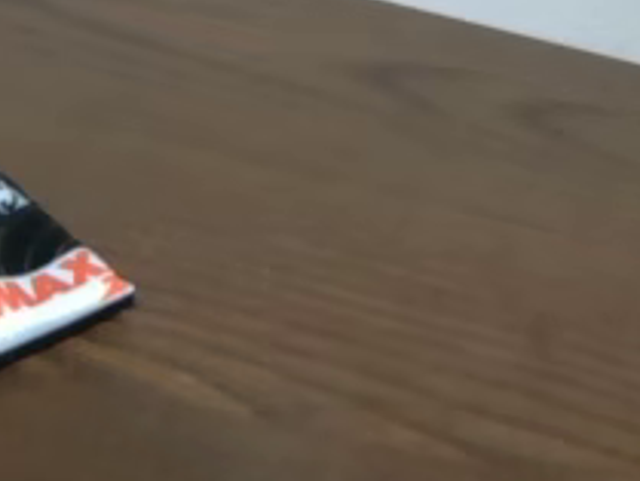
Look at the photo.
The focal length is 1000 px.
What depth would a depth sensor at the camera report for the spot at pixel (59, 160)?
43 cm
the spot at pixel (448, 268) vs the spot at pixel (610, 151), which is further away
the spot at pixel (610, 151)
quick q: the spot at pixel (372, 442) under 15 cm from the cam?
no
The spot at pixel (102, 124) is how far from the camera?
45 cm
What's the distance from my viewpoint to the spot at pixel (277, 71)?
51 cm
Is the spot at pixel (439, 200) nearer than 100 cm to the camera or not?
yes
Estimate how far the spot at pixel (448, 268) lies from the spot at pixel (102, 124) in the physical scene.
17 cm
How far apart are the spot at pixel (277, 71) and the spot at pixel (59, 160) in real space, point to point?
13 cm
